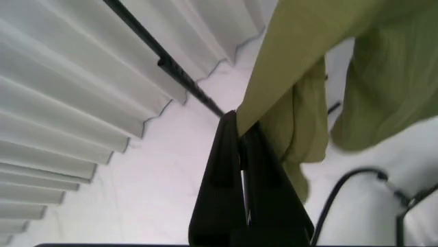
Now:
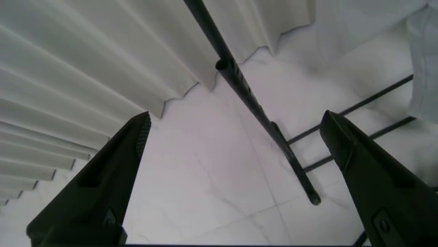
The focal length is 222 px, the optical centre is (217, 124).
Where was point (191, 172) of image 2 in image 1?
[175, 180]
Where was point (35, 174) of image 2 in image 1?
[26, 213]
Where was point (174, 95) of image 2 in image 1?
[151, 114]
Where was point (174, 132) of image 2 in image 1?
[156, 147]
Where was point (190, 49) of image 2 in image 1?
[158, 70]
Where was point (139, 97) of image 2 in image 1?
[119, 120]
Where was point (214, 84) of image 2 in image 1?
[185, 99]
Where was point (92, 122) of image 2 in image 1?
[77, 150]
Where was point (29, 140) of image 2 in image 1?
[17, 177]
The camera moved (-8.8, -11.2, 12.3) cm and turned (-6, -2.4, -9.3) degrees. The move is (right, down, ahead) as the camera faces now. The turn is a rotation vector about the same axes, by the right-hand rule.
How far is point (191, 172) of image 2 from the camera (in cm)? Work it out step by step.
Match in image 1: (175, 180)
Lens distortion: small
Corrected for the turn = (175, 180) rotated by (6, 2.4, 9.3) degrees = (179, 149)
Shift in y = 149 - 172 = -23 px
Pixels from centre = 149 - 124 = 25 px
Depth = (focal length × move down - pixels from centre × move ahead) / shift = (222 × (-11.2) - 25 × 12.3) / (-23) = (-2486.4 - 307.5) / (-23) = -2793.9 / (-23) = 121.5 cm
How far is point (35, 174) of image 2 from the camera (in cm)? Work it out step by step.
Match in image 1: (26, 213)
Lens distortion: small
Corrected for the turn = (26, 213) rotated by (6, 2.4, 9.3) degrees = (37, 156)
Shift in y = 156 - 174 = -18 px
Pixels from centre = 156 - 124 = 32 px
Depth = (focal length × move down - pixels from centre × move ahead) / shift = (222 × (-11.2) - 32 × 12.3) / (-18) = (-2486.4 - 393.6) / (-18) = -2880 / (-18) = 160.0 cm
